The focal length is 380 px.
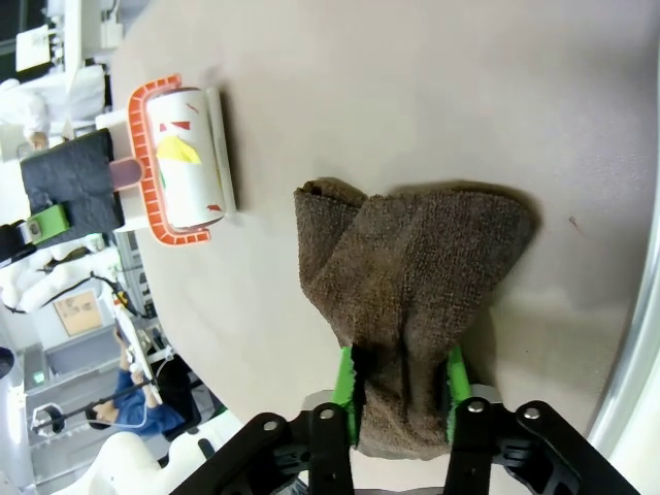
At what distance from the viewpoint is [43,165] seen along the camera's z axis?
241mm

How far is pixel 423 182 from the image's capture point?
16.5 centimetres

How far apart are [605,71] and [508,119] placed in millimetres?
44

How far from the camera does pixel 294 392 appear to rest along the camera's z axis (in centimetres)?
33.4

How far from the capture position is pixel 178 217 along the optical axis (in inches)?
10.62

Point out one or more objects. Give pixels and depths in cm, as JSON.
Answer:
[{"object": "cloth", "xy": [413, 278], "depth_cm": 14.9}]

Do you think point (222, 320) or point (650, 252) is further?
point (222, 320)

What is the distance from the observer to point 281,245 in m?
0.273

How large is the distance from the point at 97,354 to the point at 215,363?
5267 mm

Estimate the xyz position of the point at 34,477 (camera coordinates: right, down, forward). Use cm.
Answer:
(-292.7, 221.2, 247.3)

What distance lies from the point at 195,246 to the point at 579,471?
0.415 m

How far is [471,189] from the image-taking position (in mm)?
147

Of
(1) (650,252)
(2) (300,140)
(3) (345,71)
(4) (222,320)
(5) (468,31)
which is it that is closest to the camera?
(1) (650,252)

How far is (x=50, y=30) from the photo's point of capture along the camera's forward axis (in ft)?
9.462

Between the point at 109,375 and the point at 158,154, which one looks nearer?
the point at 158,154

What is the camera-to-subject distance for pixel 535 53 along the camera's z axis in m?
0.107

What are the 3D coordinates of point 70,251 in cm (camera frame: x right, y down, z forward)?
(-132.9, -4.0, 166.4)

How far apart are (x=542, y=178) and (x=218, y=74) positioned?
25.5 centimetres
